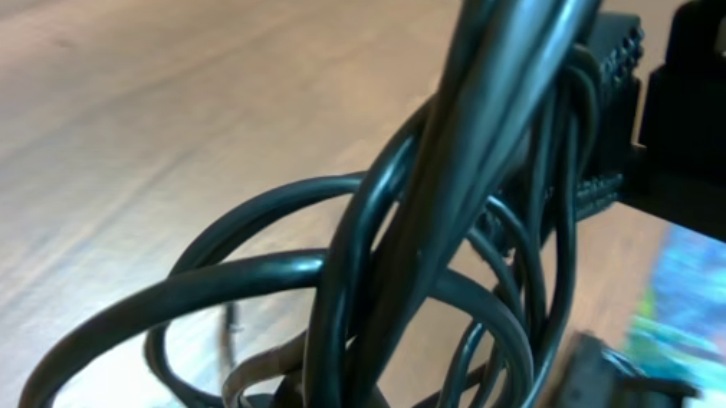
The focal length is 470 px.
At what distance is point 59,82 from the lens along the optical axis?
49.4 cm

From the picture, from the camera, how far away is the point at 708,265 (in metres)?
0.897

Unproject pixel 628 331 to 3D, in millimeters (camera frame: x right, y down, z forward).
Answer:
(352, 169, 632)

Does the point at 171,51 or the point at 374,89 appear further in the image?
the point at 374,89

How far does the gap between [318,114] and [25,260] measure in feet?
1.196

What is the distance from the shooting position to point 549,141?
0.119 metres

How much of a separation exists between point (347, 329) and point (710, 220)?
0.136 meters

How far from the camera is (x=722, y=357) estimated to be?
3.236 feet

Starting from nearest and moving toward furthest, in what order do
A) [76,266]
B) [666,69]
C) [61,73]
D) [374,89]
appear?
[666,69] → [76,266] → [61,73] → [374,89]

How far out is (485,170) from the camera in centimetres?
6.3

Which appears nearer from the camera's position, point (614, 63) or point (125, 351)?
point (614, 63)

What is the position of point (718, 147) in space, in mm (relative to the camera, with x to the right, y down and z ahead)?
(107, -17, 146)

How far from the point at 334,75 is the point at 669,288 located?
0.814 metres

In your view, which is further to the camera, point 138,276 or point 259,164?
point 259,164

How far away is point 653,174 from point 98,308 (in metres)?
0.427

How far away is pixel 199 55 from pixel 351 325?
23.14 inches

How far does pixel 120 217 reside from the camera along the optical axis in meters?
0.450

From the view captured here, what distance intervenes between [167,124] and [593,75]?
1.610 feet

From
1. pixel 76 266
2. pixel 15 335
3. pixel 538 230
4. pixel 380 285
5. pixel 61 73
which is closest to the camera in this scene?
pixel 380 285

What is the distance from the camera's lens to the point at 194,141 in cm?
52.3

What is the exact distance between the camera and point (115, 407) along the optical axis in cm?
37.4

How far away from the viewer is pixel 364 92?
2.171 ft

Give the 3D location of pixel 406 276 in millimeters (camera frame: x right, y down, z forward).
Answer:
(6, 11, 69)
